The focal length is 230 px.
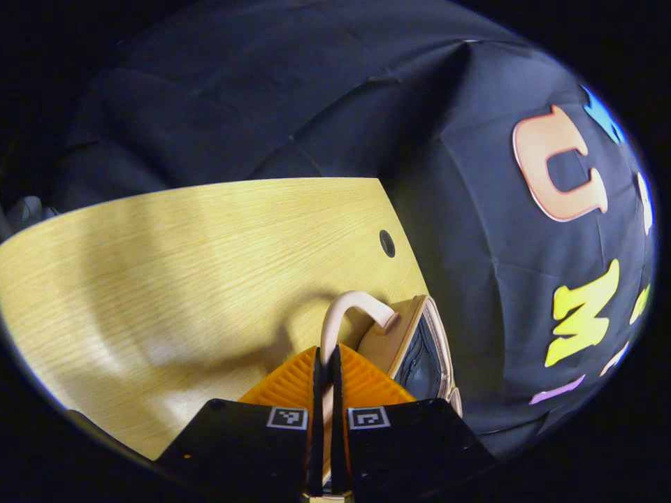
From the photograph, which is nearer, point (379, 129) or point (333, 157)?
point (379, 129)

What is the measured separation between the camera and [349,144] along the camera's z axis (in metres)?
0.473

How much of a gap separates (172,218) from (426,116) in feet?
1.628

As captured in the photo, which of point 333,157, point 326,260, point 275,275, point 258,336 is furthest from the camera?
point 333,157

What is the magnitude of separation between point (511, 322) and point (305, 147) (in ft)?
2.476

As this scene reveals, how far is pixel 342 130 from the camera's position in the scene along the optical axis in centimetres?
45.5

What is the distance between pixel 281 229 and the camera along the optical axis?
0.611 ft

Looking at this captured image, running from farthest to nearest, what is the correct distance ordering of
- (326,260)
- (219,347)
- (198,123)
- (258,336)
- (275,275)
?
1. (198,123)
2. (326,260)
3. (275,275)
4. (258,336)
5. (219,347)

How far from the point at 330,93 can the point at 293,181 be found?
0.995 feet

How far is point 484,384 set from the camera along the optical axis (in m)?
0.497

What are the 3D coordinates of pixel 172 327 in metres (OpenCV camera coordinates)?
(-0.092, 0.049, 0.093)

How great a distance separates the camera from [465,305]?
0.474 meters

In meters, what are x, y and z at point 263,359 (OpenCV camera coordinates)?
(-0.049, 0.085, 0.131)

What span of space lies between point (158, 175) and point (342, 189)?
420 mm

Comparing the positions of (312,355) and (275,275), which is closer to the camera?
(312,355)

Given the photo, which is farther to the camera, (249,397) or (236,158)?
(236,158)

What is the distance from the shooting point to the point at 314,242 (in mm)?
217

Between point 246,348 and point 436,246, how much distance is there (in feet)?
1.500

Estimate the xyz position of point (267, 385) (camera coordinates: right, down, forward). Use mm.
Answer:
(-33, 74, 85)

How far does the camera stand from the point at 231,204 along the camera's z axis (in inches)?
5.97

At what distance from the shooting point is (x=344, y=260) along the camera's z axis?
25.0 cm

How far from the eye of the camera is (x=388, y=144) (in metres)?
0.439

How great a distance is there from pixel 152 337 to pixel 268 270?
10.2cm
